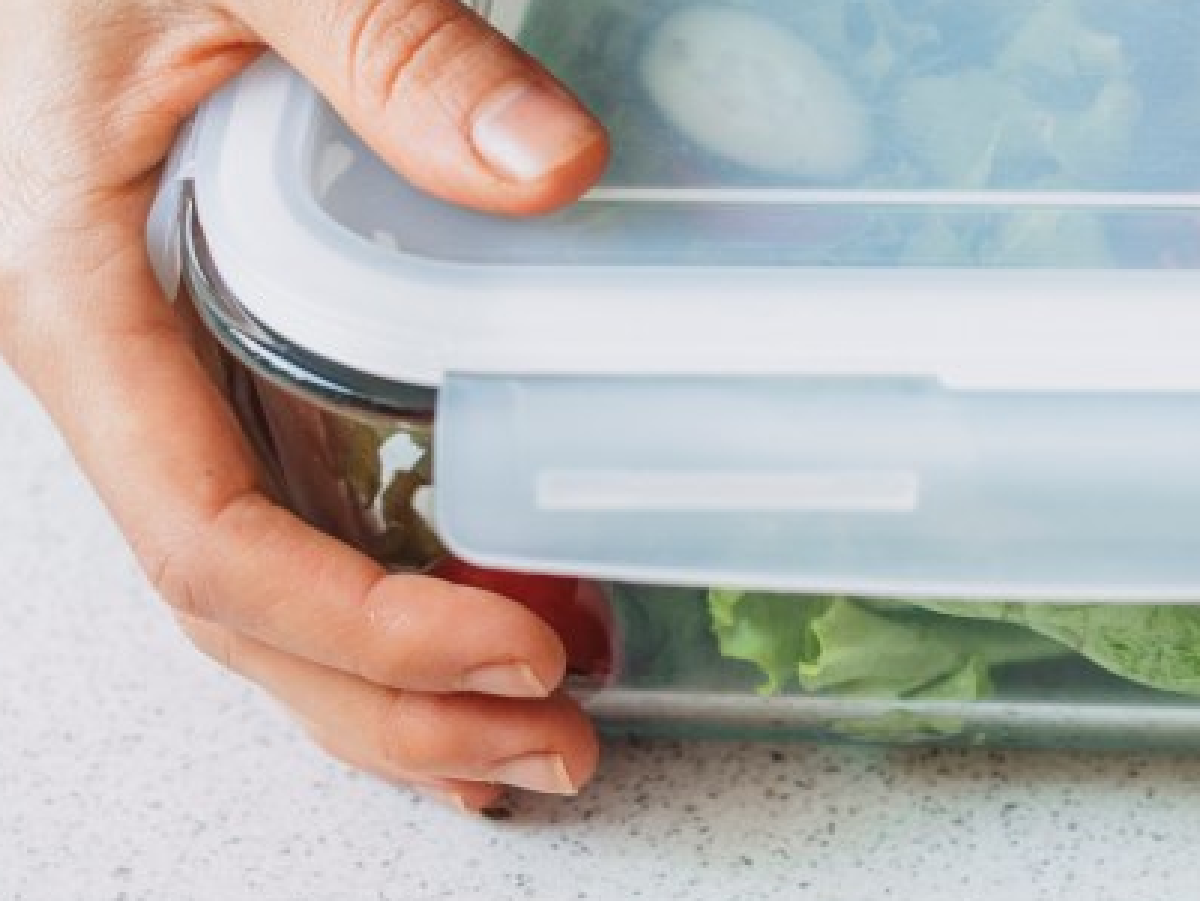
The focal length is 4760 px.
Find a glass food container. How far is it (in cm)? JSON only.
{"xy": [1165, 187], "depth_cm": 54.7}
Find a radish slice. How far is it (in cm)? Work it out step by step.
Pixel: (755, 94)
Edge pixels: (650, 37), (866, 160)
Size in the image = √((866 - 650)² + (160 - 37)²) = 249 px
Actual size ≈ 2.9 cm
Distance from the camera = focal length · actual size / size in the image = 4760 · 2.9 / 249 = 55.4 cm
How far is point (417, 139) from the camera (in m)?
0.538
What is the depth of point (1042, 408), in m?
0.527
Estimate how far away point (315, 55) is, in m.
0.546
